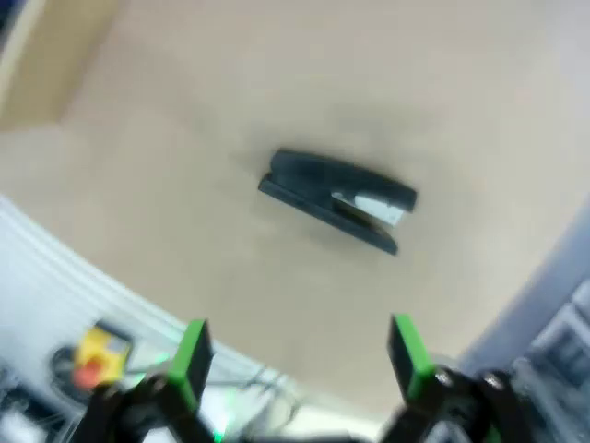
When the spot at pixel column 449, row 20 and the spot at pixel column 531, row 191 are compared by distance to the camera, the closer is the spot at pixel column 449, row 20.
Looking at the spot at pixel column 359, row 23 and the spot at pixel column 407, row 173, the one further back is the spot at pixel column 407, row 173.
Ranking the spot at pixel column 17, row 203 and the spot at pixel column 121, row 326 by depth, the farther comes out as the spot at pixel column 121, row 326.
The direct distance between the spot at pixel column 531, row 191 and the spot at pixel column 449, row 20 works out to 0.17 meters.
The camera is separated from the spot at pixel column 64, row 24 by 0.16 meters.
As the crow flies, the spot at pixel column 17, row 203 to the spot at pixel column 121, row 326 is 0.29 meters.
